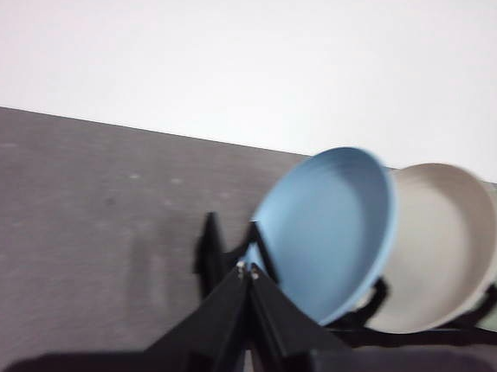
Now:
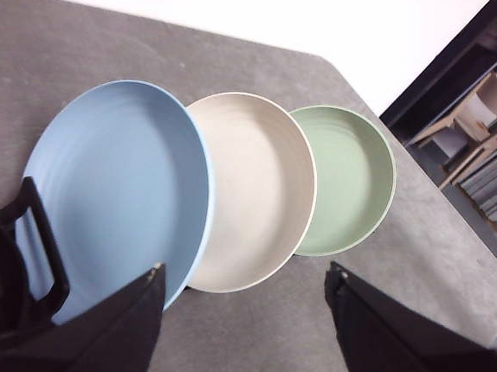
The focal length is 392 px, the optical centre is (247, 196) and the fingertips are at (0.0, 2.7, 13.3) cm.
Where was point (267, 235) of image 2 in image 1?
[452, 284]
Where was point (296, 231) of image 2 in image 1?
[479, 275]
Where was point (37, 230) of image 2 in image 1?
[260, 255]
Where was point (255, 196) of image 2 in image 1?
[440, 249]
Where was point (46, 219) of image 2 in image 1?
[267, 246]
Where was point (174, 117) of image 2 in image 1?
[367, 171]
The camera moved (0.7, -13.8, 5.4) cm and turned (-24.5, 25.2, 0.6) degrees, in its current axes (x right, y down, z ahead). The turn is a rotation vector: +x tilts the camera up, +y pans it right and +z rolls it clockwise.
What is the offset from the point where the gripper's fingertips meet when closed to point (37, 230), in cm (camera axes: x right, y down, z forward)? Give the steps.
In image 1: (260, 255)
Lens distortion: small
With the camera's turn undone = (260, 255) rotated by (24.5, -25.2, -0.6) degrees = (72, 79)
Parallax in y = 79 - 230 = -151 px
Pixels from centre = 79 - 196 = -117 px
Depth = (focal length · move down - pixels from centre · move ahead) / parallax = (392 · (-13.8) - (-117) · 5.4) / (-151) = (-5409.6 - (-631.8)) / (-151) = -4777.8 / (-151) = 31.6 cm
Right of the camera ≈ -16.7 cm
Down from the camera ≈ 2.7 cm
From the fingertips = (right, down, depth) - fingertips = (-16.7, 2.7, 31.6) - (0.0, 2.7, 13.3) = (-16.7, 0.0, 18.3) cm
Between the fingers? no
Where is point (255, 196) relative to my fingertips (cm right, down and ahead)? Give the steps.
In image 1: (440, 249)
Lens distortion: small
With the camera's turn undone = (440, 249) rotated by (24.5, -25.2, -0.6) degrees = (254, 77)
Parallax in y = 77 - 196 = -119 px
Pixels from centre = 77 - 196 = -119 px
Depth = (focal length · move down - pixels from centre · move ahead) / parallax = (392 · (-13.8) - (-119) · 5.4) / (-119) = (-5409.6 - (-642.6)) / (-119) = -4767 / (-119) = 40.1 cm
Right of the camera = (x - centre x) · depth / focal length = (255 - 247) · 40.1 / 392 = 0.8 cm
Down from the camera = (y - centre y) · depth / focal length = (196 - 196) · 40.1 / 392 = 0.0 cm
From the fingertips = (right, down, depth) - fingertips = (0.8, 0.0, 40.1) - (0.0, 2.7, 13.3) = (0.8, -2.7, 26.8) cm
Between the fingers? no
